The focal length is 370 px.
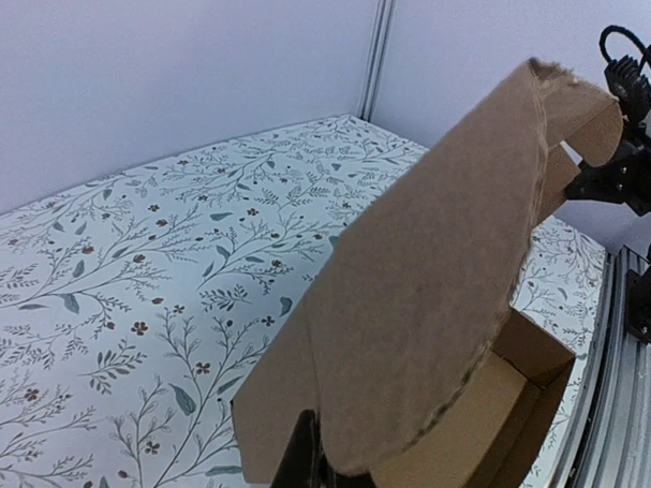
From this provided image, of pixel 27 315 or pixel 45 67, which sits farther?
pixel 45 67

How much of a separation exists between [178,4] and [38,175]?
343 millimetres

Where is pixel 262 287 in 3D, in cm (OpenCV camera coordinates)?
(-6.8, 4.8, 39.1)

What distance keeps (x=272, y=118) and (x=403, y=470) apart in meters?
0.69

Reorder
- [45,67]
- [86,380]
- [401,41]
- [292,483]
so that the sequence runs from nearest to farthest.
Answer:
[292,483] < [86,380] < [45,67] < [401,41]

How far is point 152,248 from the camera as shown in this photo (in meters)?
0.41

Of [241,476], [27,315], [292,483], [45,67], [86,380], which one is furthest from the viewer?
[45,67]

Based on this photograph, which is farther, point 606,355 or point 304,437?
point 606,355

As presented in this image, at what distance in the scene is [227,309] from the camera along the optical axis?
0.36 meters

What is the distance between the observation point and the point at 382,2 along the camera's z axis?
2.529 feet

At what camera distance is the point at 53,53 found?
359mm

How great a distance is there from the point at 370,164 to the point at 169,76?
1.307ft

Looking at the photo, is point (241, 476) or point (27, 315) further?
point (27, 315)

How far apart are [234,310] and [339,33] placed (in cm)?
68.1

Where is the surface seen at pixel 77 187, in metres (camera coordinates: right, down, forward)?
(-0.396, -0.089, 0.488)

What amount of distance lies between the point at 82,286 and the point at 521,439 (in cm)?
46.9

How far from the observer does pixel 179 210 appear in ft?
1.57

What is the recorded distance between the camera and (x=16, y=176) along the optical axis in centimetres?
40.3

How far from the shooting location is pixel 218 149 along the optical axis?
0.64 metres

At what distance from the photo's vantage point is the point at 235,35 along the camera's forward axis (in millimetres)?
567

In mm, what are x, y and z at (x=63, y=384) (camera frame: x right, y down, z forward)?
(-231, 126, 251)

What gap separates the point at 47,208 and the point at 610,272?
95.9cm

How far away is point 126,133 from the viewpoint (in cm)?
51.9
